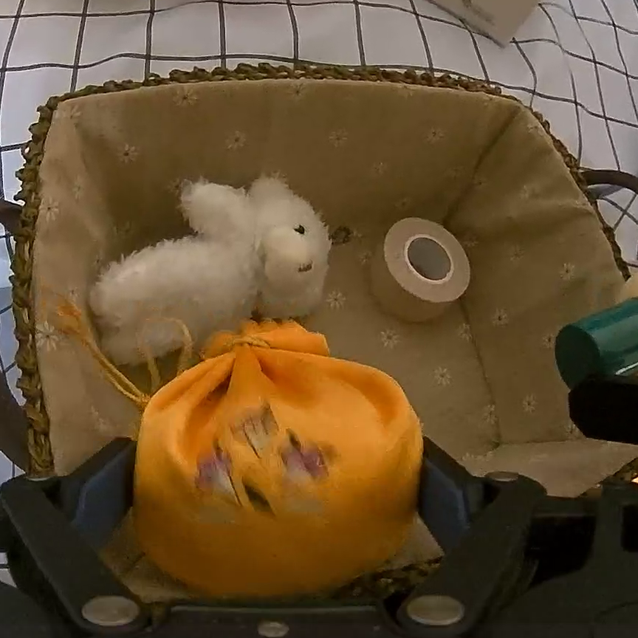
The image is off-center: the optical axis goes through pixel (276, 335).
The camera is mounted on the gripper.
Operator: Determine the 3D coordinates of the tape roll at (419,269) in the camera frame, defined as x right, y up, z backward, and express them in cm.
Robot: (7.2, 2.6, -27.1)
